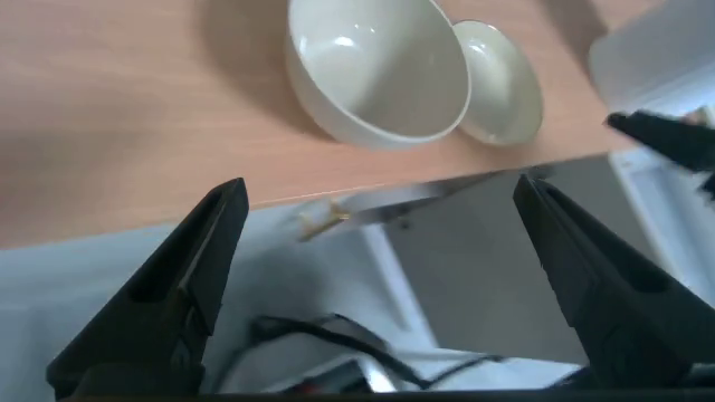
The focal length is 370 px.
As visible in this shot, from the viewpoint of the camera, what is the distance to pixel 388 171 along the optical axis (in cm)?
28.2

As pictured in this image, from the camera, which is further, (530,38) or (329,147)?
(530,38)

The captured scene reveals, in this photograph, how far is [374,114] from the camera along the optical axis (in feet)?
0.962

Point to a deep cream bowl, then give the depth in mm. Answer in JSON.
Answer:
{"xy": [380, 70], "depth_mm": 306}

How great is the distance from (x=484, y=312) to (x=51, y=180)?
83.0 centimetres

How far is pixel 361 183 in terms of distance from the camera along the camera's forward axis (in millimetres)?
266

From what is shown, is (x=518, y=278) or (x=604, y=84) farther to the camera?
(x=518, y=278)

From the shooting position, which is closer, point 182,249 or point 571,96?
point 182,249

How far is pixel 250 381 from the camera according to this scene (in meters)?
0.703

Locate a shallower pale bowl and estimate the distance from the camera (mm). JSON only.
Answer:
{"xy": [499, 80], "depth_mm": 395}

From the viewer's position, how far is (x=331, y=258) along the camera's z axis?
3.549ft

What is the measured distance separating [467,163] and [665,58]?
1.176 feet

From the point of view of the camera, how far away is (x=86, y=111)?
0.655 ft

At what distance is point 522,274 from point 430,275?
284mm

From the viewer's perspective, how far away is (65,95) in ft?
0.648

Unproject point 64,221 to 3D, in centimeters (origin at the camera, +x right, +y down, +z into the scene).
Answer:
(-14.5, 0.8, 17.8)

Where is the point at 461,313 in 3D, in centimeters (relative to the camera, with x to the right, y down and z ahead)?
(26.1, 26.8, 89.7)

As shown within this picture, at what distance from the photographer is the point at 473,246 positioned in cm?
80.4

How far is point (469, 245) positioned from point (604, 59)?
16.88 inches
